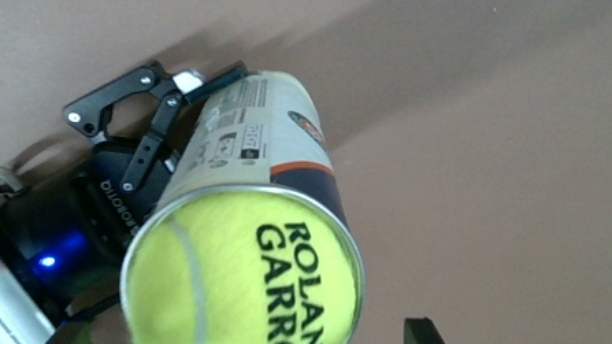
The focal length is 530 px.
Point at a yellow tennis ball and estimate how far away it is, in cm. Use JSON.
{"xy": [241, 302], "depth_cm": 13.6}
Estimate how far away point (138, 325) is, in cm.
14.3
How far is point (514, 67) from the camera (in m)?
0.355
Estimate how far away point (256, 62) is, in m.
0.346
